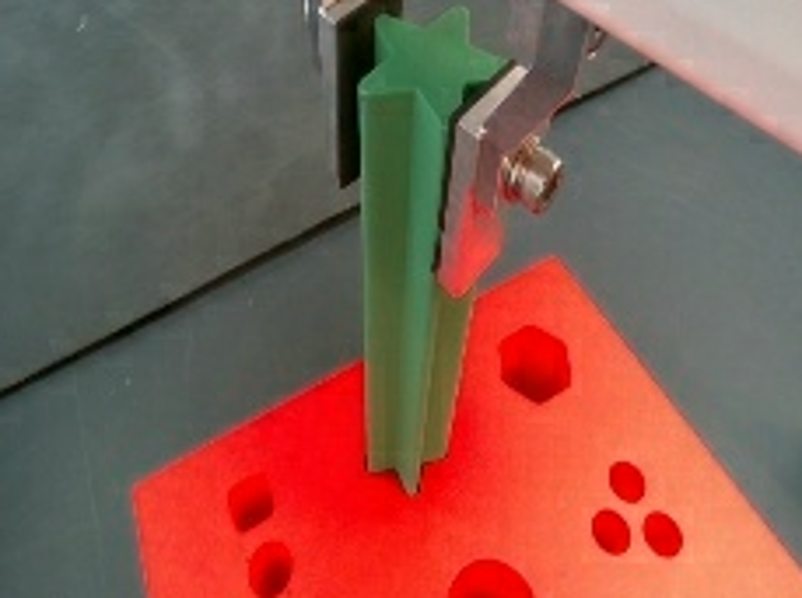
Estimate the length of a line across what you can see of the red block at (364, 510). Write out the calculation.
Actual size ≈ 25.6 cm
Edge pixels: (138, 510), (751, 510)
Size in the image = 751 − 138 = 613 px
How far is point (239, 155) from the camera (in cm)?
36.7
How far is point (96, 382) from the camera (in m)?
0.34
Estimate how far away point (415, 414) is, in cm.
19.0
